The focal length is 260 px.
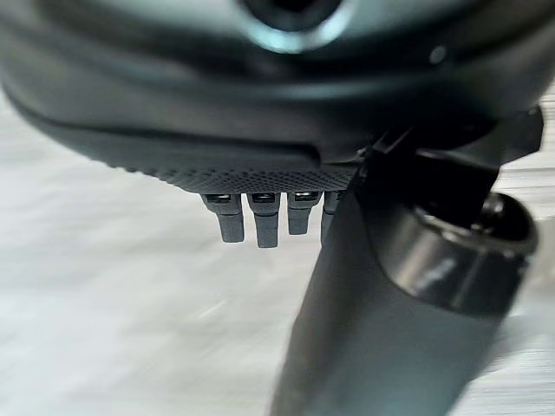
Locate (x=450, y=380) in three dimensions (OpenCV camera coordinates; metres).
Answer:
(0.041, 0.041, 0.068)

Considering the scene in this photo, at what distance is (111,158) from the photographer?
7.1 centimetres

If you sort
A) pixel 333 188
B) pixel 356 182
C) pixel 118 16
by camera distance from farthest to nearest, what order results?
pixel 333 188 > pixel 356 182 > pixel 118 16

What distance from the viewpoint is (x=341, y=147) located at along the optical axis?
0.066m

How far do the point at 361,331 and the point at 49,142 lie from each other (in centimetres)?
89.3

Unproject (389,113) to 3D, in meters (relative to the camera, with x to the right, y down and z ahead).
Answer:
(0.022, -0.023, 0.058)

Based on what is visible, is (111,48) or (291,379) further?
(291,379)

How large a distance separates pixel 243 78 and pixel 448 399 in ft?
0.313

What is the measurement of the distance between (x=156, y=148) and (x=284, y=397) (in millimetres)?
90

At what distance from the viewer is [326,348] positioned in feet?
0.258

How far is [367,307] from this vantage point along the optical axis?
0.222ft

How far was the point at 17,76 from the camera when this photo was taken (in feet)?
0.175

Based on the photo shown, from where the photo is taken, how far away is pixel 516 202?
0.066 meters

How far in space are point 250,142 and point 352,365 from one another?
0.066 metres

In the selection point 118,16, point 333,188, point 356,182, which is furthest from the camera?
point 333,188

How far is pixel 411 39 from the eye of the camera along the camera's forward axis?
0.047 meters

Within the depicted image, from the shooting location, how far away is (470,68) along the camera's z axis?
0.164 feet

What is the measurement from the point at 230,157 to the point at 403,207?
0.045 m

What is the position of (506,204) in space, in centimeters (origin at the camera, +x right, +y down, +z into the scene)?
(5.3, -0.4, 6.5)

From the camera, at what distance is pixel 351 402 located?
80mm

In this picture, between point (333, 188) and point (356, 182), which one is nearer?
point (356, 182)

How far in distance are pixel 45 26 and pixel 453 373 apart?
112mm

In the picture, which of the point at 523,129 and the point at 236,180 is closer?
the point at 523,129
